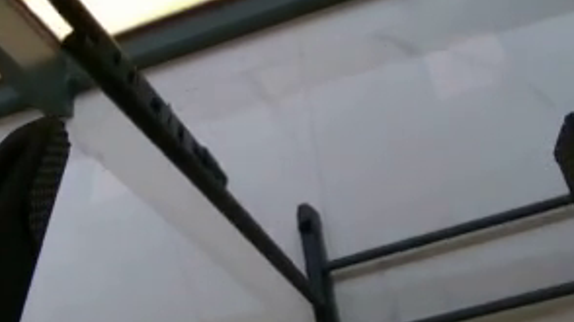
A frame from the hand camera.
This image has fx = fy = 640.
Input: Find the distance between the spot at pixel (457, 207) and the camera. Use cm.
Output: Roughly 116.0 cm.
Input: depth from camera for the spot at pixel (473, 190)
Use cm.
Output: Estimated at 116.4 cm.
Input: does the spot at pixel (256, 43) sit closer to the lens than the spot at pixel (561, 233) does
Answer yes or no.
Output: No.
